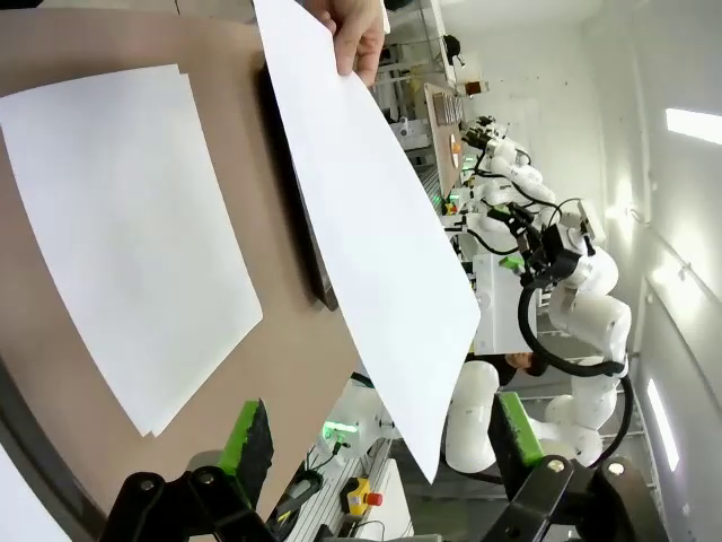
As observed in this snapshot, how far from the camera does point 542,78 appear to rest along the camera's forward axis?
14.420ft

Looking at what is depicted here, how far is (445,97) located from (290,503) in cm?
217.6

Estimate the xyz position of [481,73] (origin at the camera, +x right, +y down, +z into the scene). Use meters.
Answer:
(1.456, -2.723, 4.535)

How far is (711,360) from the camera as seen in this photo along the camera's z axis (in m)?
2.19

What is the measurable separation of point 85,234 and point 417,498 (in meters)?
3.08

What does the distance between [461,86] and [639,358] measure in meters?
3.68

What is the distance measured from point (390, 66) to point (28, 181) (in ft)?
14.77

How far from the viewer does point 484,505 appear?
2.61 m

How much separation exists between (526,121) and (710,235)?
3100 mm

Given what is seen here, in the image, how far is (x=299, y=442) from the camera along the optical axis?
21.89 inches

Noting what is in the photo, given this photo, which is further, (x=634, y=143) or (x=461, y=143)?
(x=634, y=143)

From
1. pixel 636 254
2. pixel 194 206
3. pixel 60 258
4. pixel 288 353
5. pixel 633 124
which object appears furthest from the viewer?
pixel 636 254

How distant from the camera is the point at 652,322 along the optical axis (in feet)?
11.12

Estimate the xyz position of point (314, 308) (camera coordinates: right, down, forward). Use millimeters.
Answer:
(-81, 31, 626)

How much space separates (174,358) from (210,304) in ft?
0.25

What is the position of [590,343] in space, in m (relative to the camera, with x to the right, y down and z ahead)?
(0.421, 0.104, 0.681)

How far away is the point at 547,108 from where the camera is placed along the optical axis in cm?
452.7

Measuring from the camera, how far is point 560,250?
2.037 ft

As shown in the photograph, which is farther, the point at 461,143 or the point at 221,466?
the point at 461,143

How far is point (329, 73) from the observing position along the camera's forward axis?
0.973ft

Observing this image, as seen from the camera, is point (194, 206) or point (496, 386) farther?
point (496, 386)

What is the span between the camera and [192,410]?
1.207 feet

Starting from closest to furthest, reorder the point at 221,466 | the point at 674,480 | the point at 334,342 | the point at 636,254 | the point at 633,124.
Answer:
the point at 221,466 < the point at 334,342 < the point at 674,480 < the point at 633,124 < the point at 636,254
